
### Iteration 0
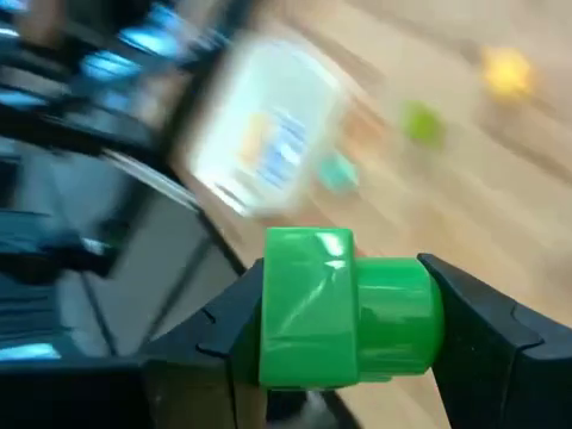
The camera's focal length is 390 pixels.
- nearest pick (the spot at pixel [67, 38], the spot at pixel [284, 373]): spot at pixel [284, 373]
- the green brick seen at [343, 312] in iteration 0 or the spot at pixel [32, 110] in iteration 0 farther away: spot at pixel [32, 110] in iteration 0

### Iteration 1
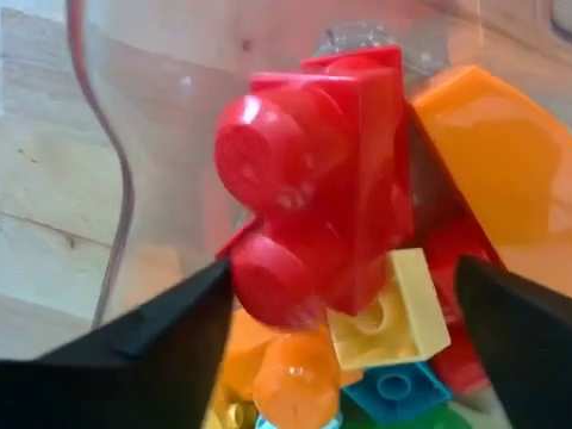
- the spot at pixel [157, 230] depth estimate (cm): 17.7
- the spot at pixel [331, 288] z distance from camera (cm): 9.3
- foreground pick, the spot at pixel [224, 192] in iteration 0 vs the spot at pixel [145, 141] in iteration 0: spot at pixel [224, 192] in iteration 0
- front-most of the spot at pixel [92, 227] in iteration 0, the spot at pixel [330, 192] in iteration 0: spot at pixel [330, 192] in iteration 0
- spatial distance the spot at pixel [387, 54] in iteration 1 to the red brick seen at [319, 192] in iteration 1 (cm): 5.5
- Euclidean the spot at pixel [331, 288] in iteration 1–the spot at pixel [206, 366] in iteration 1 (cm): 3.3
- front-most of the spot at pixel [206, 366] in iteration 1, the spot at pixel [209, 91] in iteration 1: spot at pixel [206, 366] in iteration 1
